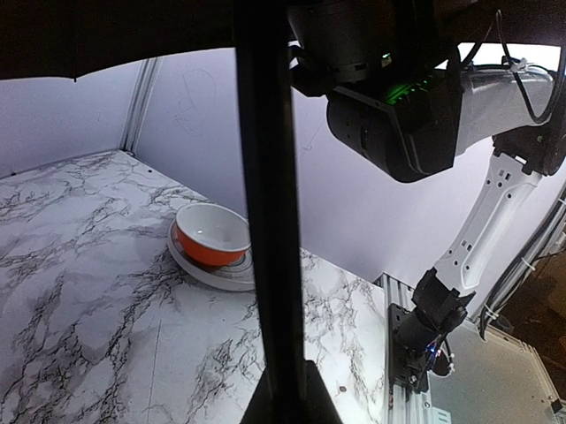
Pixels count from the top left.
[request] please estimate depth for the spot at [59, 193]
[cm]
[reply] about 41 cm
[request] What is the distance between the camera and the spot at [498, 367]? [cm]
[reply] about 47 cm
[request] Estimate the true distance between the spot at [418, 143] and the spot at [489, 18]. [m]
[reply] about 0.12 m
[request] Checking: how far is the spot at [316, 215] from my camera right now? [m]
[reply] about 0.65 m
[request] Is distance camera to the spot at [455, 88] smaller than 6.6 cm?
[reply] no
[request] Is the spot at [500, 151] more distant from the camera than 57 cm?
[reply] no
